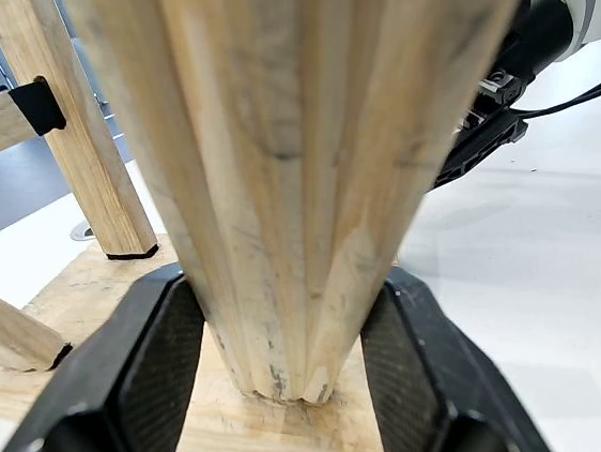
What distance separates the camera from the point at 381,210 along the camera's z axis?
0.056 m

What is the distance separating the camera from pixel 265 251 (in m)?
0.061

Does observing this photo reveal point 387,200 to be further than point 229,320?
No

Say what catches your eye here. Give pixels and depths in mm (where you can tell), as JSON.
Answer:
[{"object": "leg", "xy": [290, 159]}, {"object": "seat board", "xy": [87, 297], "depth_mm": 200}]

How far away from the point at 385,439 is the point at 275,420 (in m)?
0.059

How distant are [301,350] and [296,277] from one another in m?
0.032

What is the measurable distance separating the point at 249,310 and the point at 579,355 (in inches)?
6.24

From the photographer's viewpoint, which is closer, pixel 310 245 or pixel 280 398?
pixel 310 245

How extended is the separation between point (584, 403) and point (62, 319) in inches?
10.21

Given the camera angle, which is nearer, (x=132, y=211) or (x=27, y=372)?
(x=27, y=372)

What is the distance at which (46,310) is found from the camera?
0.193m

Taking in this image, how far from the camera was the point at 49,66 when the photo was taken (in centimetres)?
17.1

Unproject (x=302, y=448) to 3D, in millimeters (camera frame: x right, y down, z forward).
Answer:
(1, 77, 107)

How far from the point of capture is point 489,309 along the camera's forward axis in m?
0.175

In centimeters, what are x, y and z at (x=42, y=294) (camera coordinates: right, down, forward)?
(-17.3, 4.6, 21.0)

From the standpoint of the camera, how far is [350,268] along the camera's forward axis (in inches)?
2.48

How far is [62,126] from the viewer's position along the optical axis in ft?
0.612

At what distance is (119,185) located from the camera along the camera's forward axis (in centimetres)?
20.9
